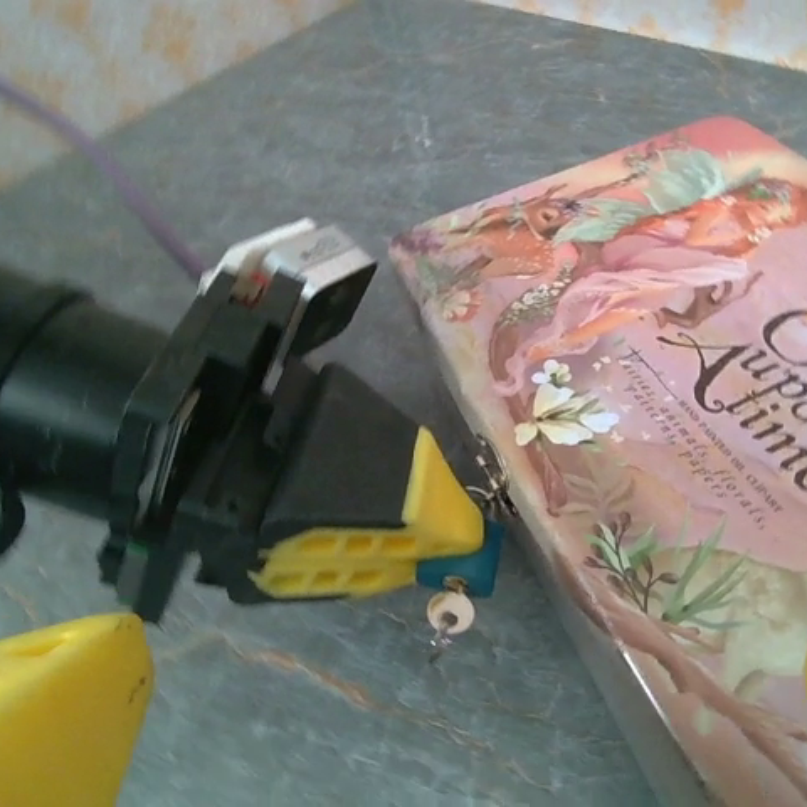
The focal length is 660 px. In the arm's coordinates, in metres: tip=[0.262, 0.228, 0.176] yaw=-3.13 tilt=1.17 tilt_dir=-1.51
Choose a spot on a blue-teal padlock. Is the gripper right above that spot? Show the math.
Blue-teal padlock: pixel (469, 574)
Where the gripper would land: (524, 768)
Error right in the image: about -0.015 m
Error up in the image: about 0.057 m
Image right, in the arm's axes = (cos(yaw), sin(yaw)) = (cos(-3.13), sin(-3.13)) = (-1.000, -0.012)
Image up, in the arm's axes = (-sin(yaw), cos(yaw)) = (0.012, -1.000)
Move = error right * image right + error up * image up = -0.015 * (-1.000, -0.012) + 0.057 * (0.012, -1.000) = (0.016, -0.057) m
Target = tip + move = (0.262, 0.228) + (0.016, -0.057) = (0.278, 0.171) m
Length of the move = sqrt(0.016^2 + (-0.057)^2) = 0.059 m
Lined up (within 0.02 m)? 0.059 >= 0.02, so no
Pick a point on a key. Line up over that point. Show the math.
Key: pixel (454, 617)
Where the gripper would land: (524, 768)
Error right in the image: about -0.021 m
Error up in the image: about 0.049 m
Image right, in the arm's axes = (cos(yaw), sin(yaw)) = (cos(-3.13), sin(-3.13)) = (-1.000, -0.012)
Image up, in the arm's axes = (-sin(yaw), cos(yaw)) = (0.012, -1.000)
Move = error right * image right + error up * image up = -0.021 * (-1.000, -0.012) + 0.049 * (0.012, -1.000) = (0.022, -0.049) m
Target = tip + move = (0.262, 0.228) + (0.022, -0.049) = (0.284, 0.179) m
Length of the move = sqrt(0.022^2 + (-0.049)^2) = 0.054 m
Lined up already (within 0.02 m)? 0.054 >= 0.02, so no
